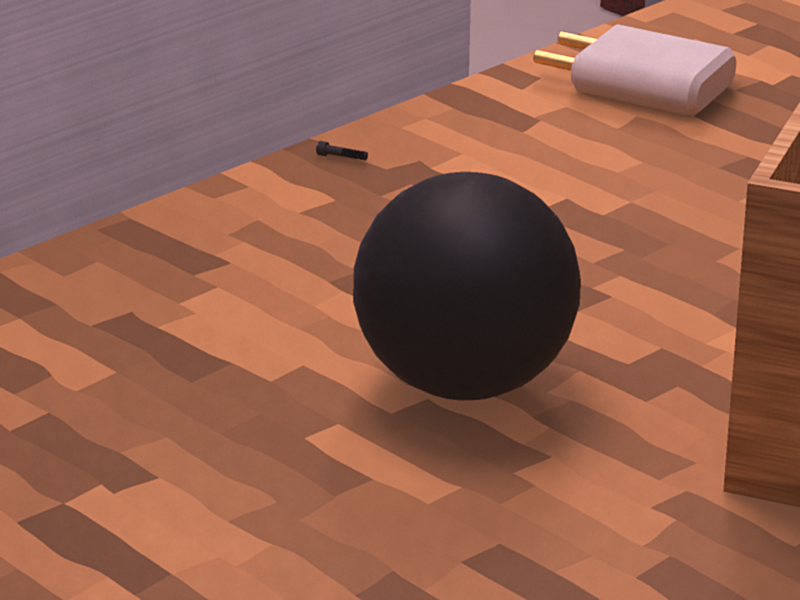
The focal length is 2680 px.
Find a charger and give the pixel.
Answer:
(646, 68)

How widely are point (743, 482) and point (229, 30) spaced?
17.54 inches

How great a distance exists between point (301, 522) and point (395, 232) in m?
0.081

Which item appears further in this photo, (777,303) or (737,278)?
(737,278)

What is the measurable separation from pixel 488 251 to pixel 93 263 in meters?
0.153

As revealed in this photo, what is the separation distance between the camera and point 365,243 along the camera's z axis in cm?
69.8

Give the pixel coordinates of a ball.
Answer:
(466,286)

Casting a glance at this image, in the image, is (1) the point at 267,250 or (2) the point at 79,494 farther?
(1) the point at 267,250

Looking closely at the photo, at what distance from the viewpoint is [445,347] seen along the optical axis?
68.2cm

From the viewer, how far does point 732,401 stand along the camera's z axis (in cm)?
66.2

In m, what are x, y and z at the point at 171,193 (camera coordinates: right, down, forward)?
(-0.070, -0.033, 0.825)

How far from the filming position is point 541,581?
25.11 inches

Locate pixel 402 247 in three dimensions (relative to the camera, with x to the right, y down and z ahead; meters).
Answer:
(0.001, -0.013, 0.684)

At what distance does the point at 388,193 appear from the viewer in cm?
82.6

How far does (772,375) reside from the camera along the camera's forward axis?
25.77 inches

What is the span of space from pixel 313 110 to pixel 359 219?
307 millimetres

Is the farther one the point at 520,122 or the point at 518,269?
the point at 520,122

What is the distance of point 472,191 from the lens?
68.9 cm

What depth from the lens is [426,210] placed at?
2.251ft
